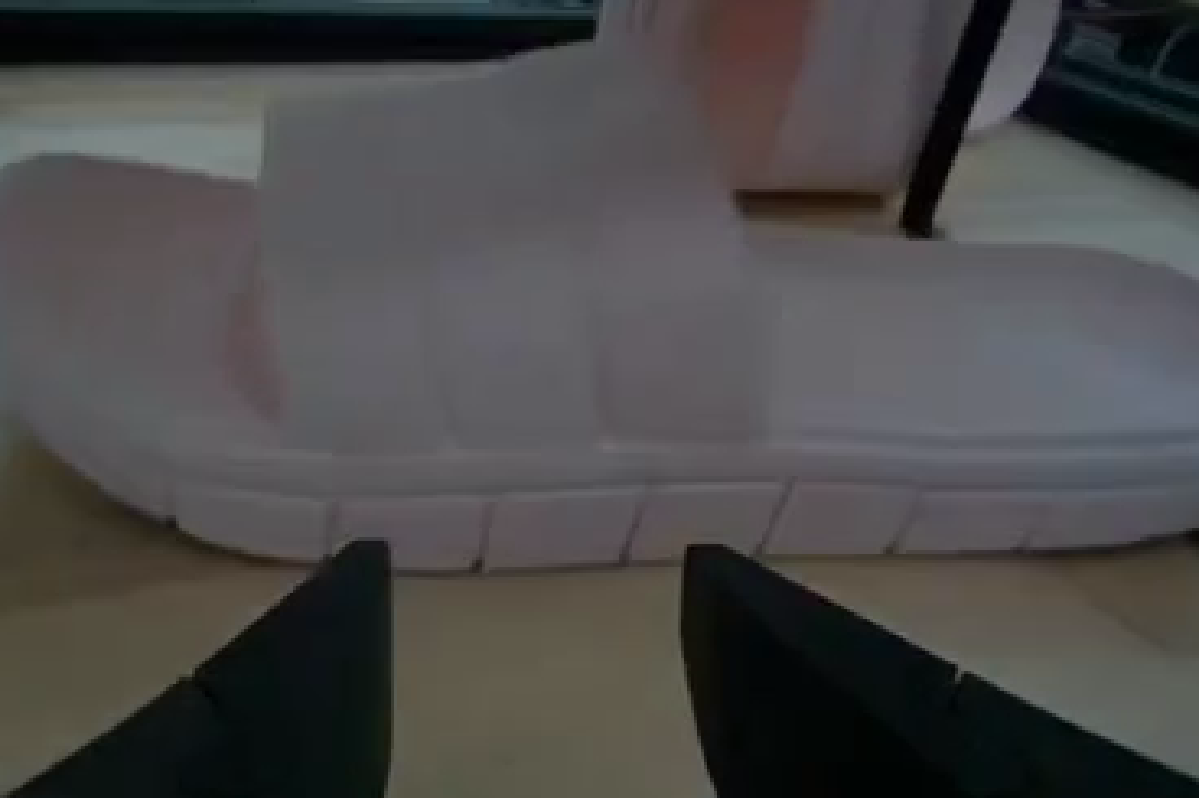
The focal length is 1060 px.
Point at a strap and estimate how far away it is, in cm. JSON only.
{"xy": [506, 258], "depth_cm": 15.7}
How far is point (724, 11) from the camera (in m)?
0.313
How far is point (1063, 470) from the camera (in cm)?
18.2
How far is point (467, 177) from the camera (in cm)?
16.9
